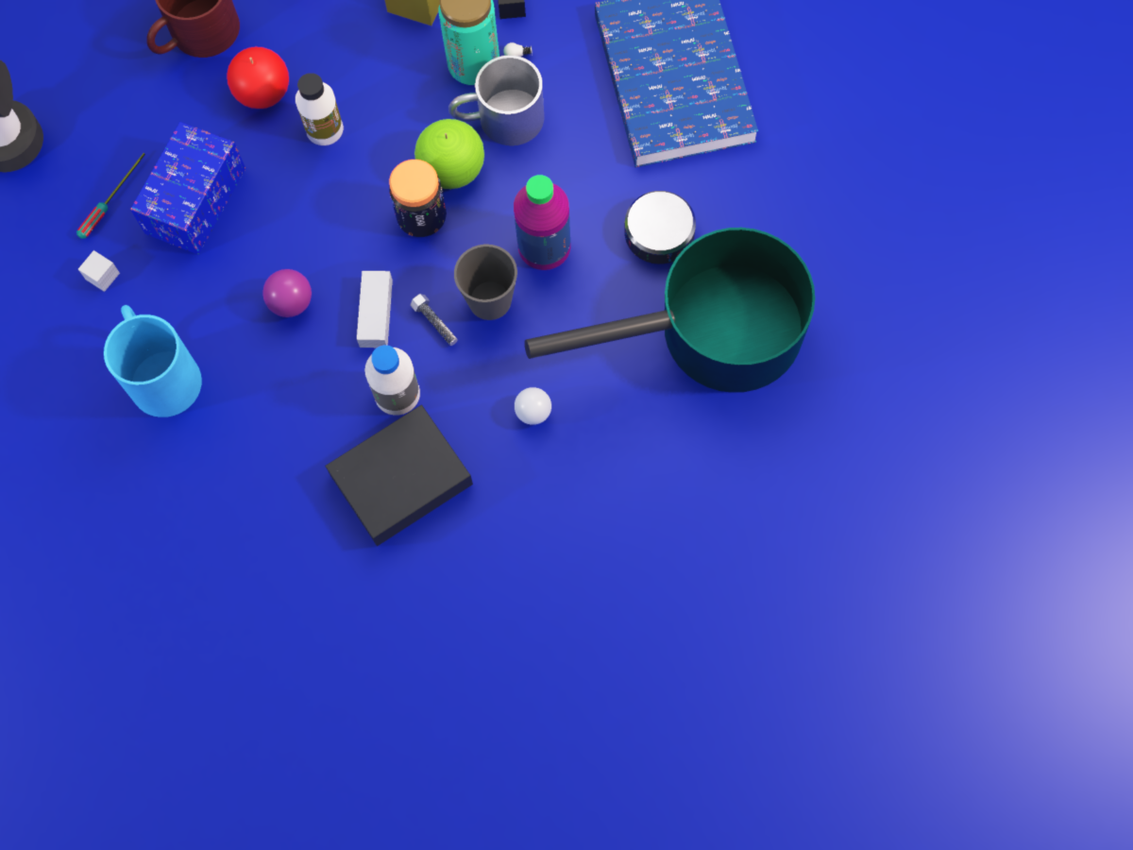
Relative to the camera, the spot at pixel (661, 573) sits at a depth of 1.82 m.
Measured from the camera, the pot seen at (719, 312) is 1.92 m away.
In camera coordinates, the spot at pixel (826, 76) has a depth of 2.03 m.
